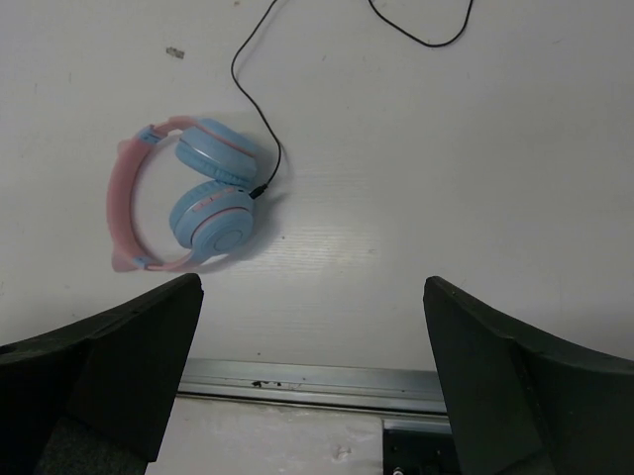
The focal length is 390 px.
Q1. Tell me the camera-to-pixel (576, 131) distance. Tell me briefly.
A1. Roughly 36.7 centimetres.

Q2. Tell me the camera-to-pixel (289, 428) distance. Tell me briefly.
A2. Roughly 40.1 centimetres.

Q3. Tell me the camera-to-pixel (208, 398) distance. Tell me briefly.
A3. Roughly 43.2 centimetres.

